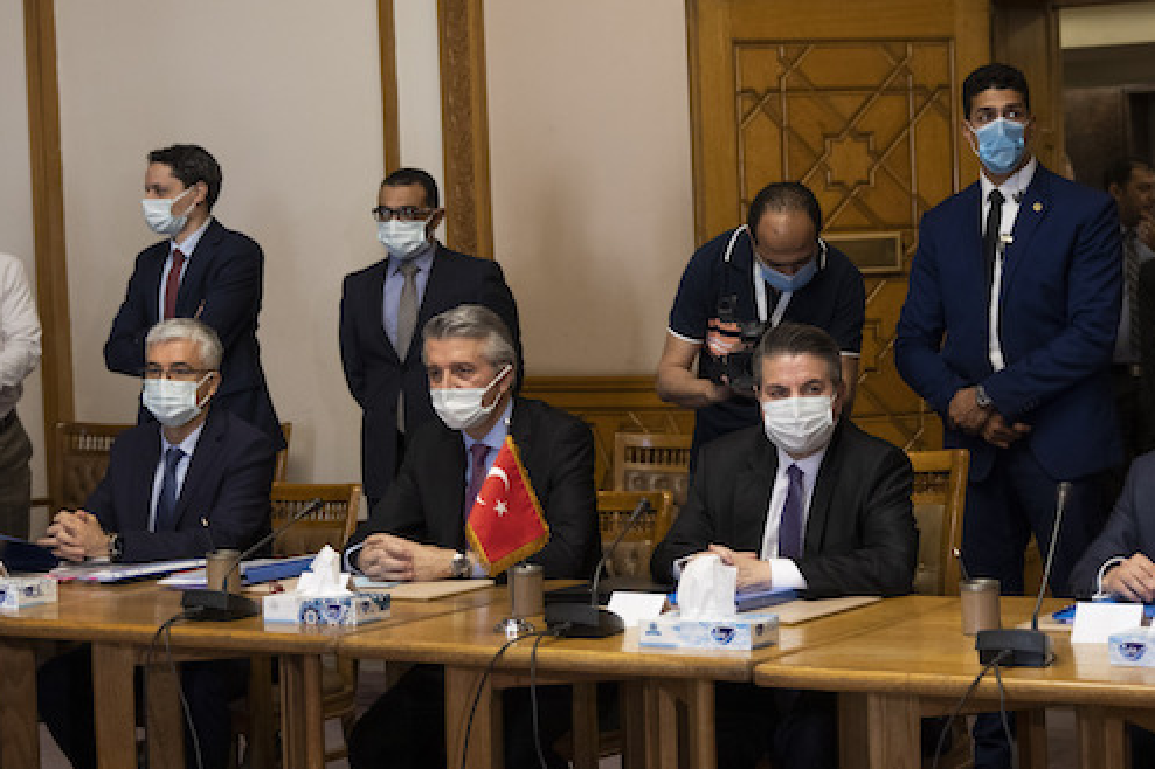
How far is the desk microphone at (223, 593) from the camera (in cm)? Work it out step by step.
Edges: (314, 499), (215, 621)
Physical size across the line of sight ≈ 27.0 cm
Size in the image = √((314 - 215)² + (621 - 499)²) = 157 px
Focal length ≈ 2060 px
Depth = focal length × physical size / size in the image = 2060 × 27.0 / 157 = 354.3 cm
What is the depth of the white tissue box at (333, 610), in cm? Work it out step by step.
Edges: (260, 610), (391, 607)
Physical size across the line of sight ≈ 21.9 cm
Size in the image = √((391 - 260)² + (610 - 607)²) = 131 px
Depth = focal length × physical size / size in the image = 2060 × 21.9 / 131 = 344.4 cm
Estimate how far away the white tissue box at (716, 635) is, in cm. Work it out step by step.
Edges: (639, 632), (778, 632)
Physical size across the line of sight ≈ 20.7 cm
Size in the image = 778 - 639 = 139 px
Depth = focal length × physical size / size in the image = 2060 × 20.7 / 139 = 306.8 cm
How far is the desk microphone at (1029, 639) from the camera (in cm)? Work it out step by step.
Edges: (1059, 483), (1040, 668)
Physical size across the line of sight ≈ 25.3 cm
Size in the image = √((1059 - 1040)² + (668 - 483)²) = 186 px
Depth = focal length × physical size / size in the image = 2060 × 25.3 / 186 = 280.2 cm
